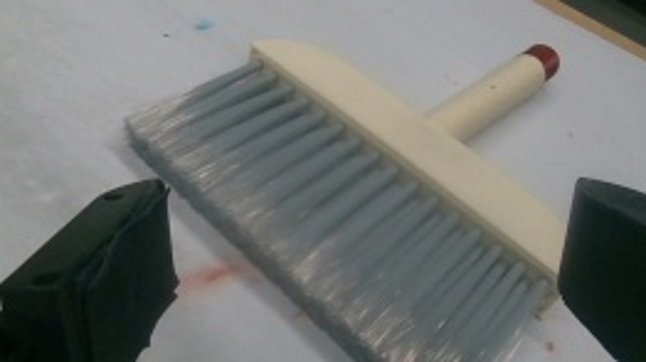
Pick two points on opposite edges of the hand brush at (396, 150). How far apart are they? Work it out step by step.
Real span ~ 15.3 cm
Edge pixels: (279, 39), (553, 298)
Span in the image = sqrt((553 - 279)**2 + (298 - 39)**2) = 377 px
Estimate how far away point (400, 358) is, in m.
0.159
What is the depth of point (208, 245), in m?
0.179
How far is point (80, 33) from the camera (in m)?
0.238
